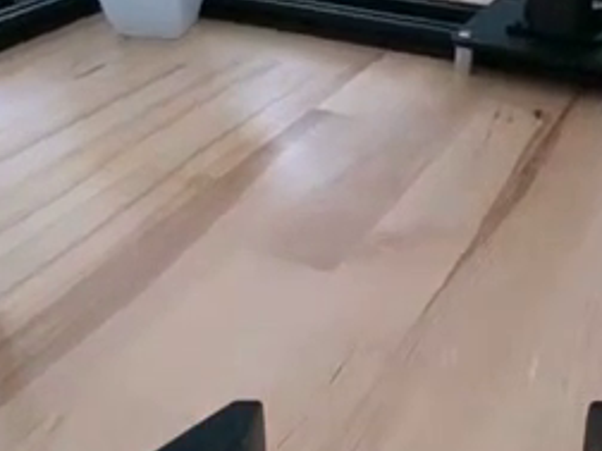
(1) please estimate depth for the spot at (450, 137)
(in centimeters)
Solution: 45.1 centimetres.
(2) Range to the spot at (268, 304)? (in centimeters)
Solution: 32.2 centimetres.
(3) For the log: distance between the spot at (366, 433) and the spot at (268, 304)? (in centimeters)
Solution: 8.2 centimetres.
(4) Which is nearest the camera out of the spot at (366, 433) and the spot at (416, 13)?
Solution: The spot at (366, 433).
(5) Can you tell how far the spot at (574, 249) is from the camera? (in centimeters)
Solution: 35.0 centimetres.
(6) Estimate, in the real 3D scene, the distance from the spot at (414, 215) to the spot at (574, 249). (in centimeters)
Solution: 7.8 centimetres.
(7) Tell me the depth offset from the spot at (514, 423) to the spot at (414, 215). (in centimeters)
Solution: 12.0 centimetres.
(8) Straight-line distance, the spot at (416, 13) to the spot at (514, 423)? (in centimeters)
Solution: 41.0 centimetres.
